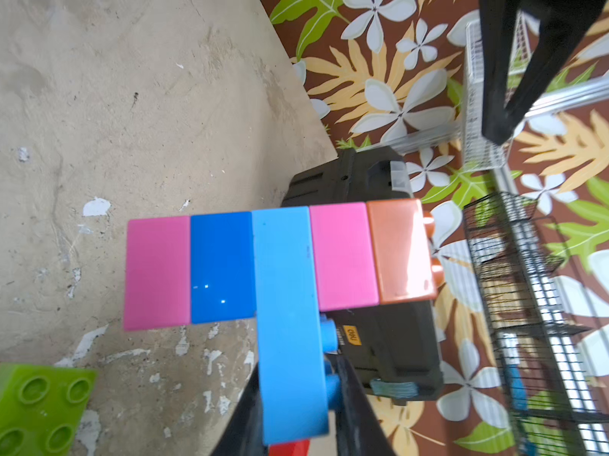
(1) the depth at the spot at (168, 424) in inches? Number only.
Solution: 7.4
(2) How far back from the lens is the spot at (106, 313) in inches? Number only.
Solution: 6.4
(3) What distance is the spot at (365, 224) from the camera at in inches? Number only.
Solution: 3.3
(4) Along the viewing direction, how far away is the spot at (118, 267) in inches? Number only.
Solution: 6.8
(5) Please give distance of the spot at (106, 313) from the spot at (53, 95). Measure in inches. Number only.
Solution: 5.2
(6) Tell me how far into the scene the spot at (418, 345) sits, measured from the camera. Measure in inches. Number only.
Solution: 14.4
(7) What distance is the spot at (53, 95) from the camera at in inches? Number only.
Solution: 6.1
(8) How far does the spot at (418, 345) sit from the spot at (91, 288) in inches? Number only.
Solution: 14.9
